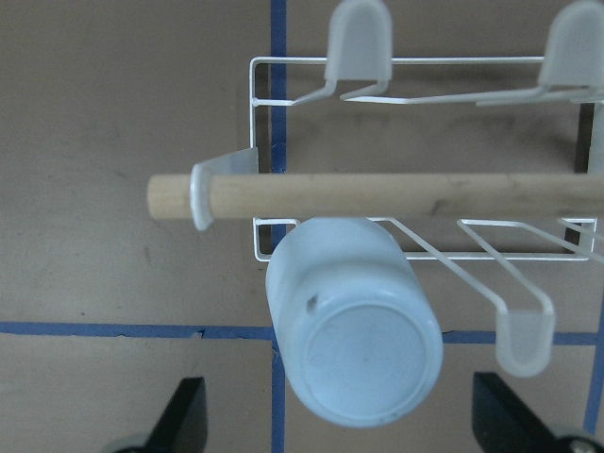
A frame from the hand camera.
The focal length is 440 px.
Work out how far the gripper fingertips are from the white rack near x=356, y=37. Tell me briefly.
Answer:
I'd put it at 4.7 inches.
